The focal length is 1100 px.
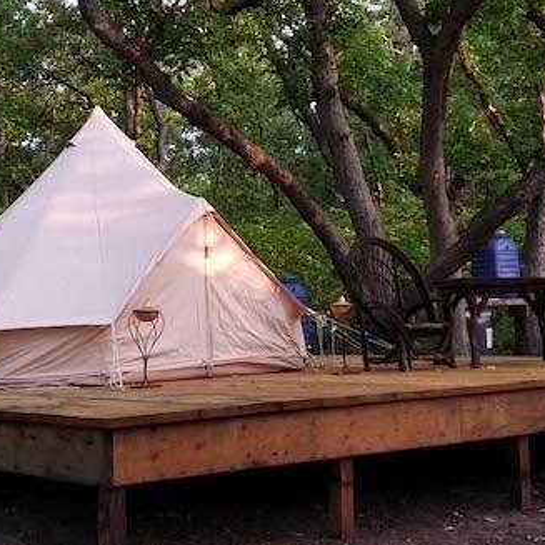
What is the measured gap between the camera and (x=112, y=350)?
7134 mm

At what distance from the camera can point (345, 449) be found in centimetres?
538

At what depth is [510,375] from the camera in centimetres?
645

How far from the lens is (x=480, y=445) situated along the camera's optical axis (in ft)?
25.6

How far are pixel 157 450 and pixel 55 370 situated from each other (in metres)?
2.70

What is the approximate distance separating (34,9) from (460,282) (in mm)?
11924

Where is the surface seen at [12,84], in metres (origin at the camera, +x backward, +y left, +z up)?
(-15.99, 3.86, 2.79)

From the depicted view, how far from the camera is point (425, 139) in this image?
9111mm

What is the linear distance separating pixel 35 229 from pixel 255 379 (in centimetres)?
197

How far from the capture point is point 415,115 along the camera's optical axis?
13.9m

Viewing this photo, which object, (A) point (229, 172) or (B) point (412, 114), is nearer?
(B) point (412, 114)

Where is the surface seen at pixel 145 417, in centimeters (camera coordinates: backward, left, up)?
(-464, 53, -60)

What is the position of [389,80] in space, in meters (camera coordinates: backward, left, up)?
(-12.42, -1.33, 2.19)

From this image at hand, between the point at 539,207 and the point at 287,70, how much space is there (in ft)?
9.07

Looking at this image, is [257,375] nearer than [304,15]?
Yes

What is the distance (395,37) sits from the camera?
2031cm

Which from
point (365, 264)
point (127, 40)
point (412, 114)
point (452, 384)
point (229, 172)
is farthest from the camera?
point (229, 172)

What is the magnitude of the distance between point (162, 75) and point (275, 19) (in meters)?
1.73

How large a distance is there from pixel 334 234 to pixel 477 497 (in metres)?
3.57

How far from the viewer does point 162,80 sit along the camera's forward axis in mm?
9171

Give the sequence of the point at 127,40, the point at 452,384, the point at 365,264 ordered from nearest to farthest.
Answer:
1. the point at 452,384
2. the point at 365,264
3. the point at 127,40

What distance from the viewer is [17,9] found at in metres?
16.7
